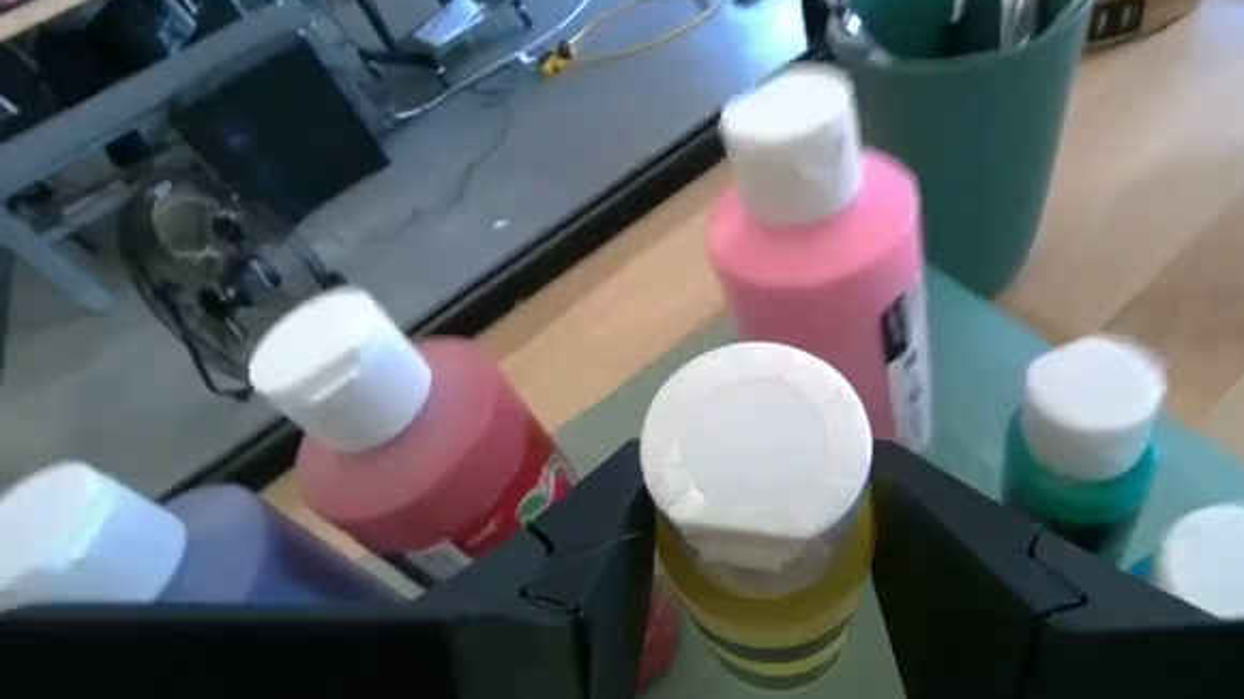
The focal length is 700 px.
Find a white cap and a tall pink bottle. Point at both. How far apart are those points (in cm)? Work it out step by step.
White cap: pixel (339, 372), depth ≈ 13.1 cm
Tall pink bottle: pixel (811, 228), depth ≈ 14.9 cm
Difference in the image plane ≈ 9.7 cm
Depth difference = 14.9 - 13.1 = 1.8 cm
Total distance = √(difference in the image plane² + depth difference²) = √(9.7² + 1.8²) = 9.9 cm
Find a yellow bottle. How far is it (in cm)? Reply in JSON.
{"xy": [756, 451], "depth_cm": 8.0}
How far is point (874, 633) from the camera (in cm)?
22.6
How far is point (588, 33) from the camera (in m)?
2.867
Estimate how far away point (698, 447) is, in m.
0.081
